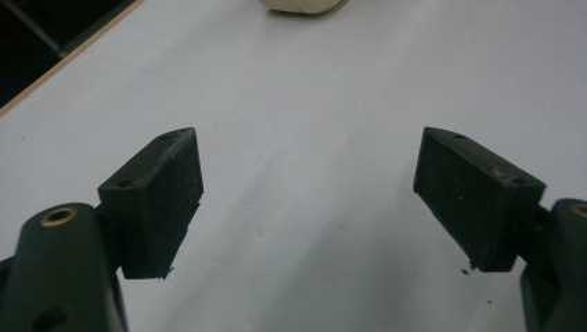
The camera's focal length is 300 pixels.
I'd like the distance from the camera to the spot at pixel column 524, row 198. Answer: 68 mm
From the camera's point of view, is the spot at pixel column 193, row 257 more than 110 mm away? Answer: Yes
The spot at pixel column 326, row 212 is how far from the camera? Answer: 135 mm
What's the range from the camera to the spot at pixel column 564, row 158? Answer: 115 mm
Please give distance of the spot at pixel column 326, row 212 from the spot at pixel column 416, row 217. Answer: 38 mm
